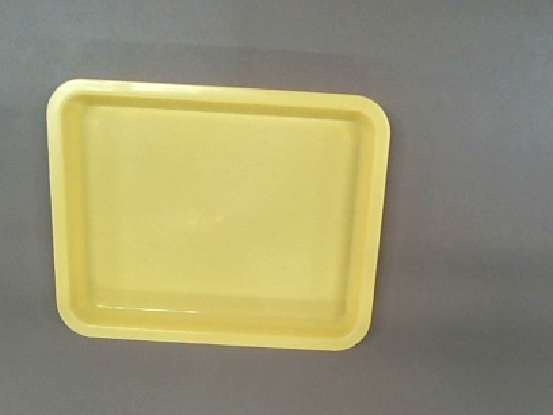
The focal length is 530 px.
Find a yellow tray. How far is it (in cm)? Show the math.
Pixel: (220, 92)
Opposite edges: (52, 206), (381, 225)
Size in pixels = √((381 - 52)² + (225 - 206)²) = 330 px
Actual size ≈ 33.4 cm
Depth = focal length × actual size / size in pixels = 530 × 33.4 / 330 = 53.6 cm
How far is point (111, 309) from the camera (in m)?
0.579
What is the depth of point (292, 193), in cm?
54.9
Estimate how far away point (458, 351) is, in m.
0.589
